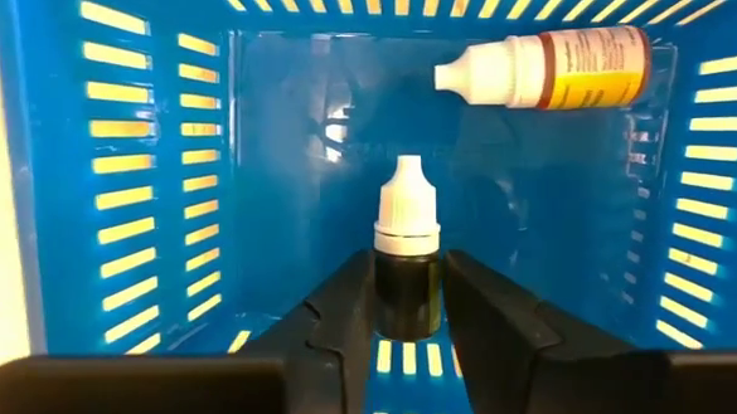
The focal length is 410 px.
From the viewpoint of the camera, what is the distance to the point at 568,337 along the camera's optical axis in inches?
2.38

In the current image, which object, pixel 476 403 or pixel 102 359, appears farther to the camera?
pixel 476 403

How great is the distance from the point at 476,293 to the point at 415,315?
1.20 inches

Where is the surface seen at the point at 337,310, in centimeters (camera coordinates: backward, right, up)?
(-7.1, -0.5, -1.8)

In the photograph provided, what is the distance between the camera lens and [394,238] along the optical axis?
10.6 cm

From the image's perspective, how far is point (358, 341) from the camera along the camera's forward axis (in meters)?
0.075

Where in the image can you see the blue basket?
(53, 166)

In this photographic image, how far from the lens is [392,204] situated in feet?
0.353

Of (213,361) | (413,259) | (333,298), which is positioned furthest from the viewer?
(413,259)

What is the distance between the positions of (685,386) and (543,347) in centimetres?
2.3

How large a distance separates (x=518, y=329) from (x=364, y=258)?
44 millimetres

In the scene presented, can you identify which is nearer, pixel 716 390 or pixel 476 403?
pixel 716 390

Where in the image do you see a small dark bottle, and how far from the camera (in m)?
(407, 286), 0.106 m

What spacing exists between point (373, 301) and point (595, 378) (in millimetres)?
59

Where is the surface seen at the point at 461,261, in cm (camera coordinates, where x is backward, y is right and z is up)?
(-9.6, 2.2, -1.3)

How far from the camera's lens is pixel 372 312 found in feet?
0.318

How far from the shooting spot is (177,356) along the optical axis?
3.6cm

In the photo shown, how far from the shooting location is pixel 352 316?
69mm

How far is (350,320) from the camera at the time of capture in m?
0.068
